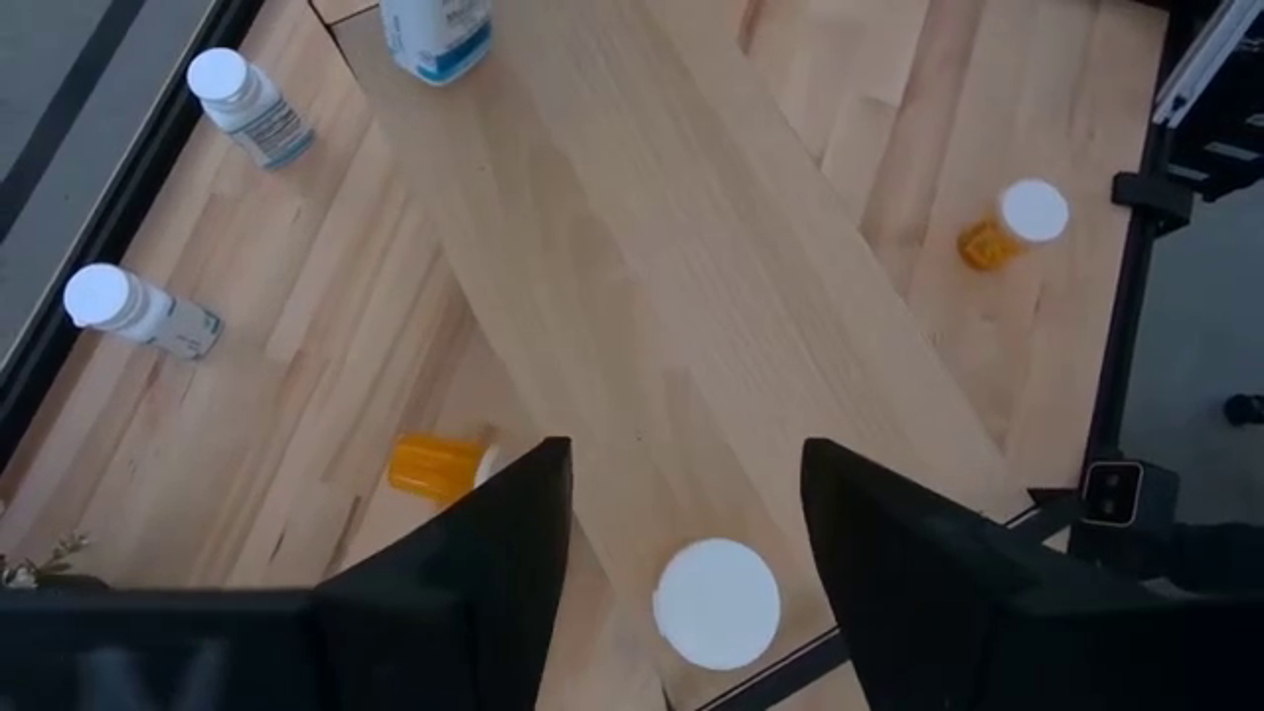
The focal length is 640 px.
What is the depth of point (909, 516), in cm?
7.6
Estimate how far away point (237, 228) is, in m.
0.484
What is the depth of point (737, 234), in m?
0.333
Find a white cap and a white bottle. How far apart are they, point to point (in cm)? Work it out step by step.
White cap: pixel (717, 599), depth ~ 23.1 cm
White bottle: pixel (247, 109), depth ~ 43.4 cm
Difference across the image ~ 39.3 cm
Depth difference = 43.4 - 23.1 = 20.3 cm
Total distance = sqrt(difference across the image**2 + depth difference**2) = sqrt(39.3**2 + 20.3**2) = 44.2 cm
